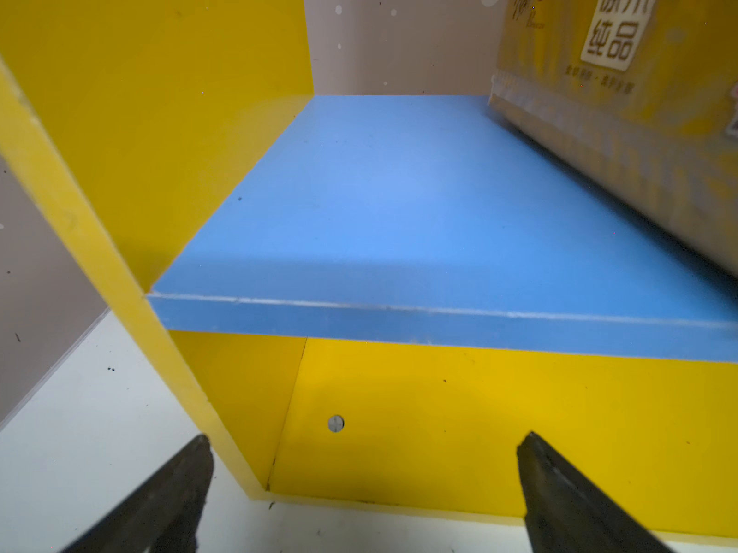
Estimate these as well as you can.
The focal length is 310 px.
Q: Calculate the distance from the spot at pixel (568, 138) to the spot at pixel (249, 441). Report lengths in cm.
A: ~17.5 centimeters
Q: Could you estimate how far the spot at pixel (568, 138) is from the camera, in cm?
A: ~11.5 centimeters
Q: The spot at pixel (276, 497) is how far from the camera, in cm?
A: ~16.6 centimeters
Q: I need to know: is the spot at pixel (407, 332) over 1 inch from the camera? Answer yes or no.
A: yes
